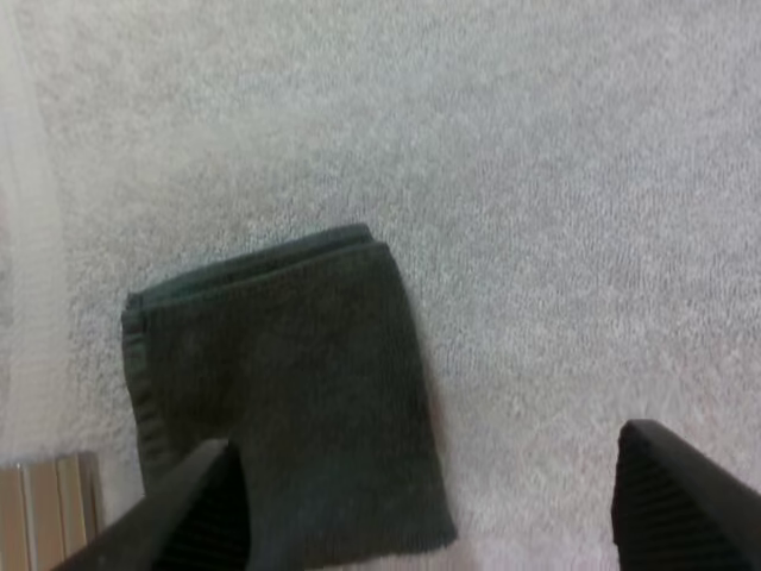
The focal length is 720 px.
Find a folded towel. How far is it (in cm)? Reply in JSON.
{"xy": [287, 382], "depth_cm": 34.2}
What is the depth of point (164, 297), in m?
0.348
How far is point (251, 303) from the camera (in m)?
0.345
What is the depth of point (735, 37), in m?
0.353
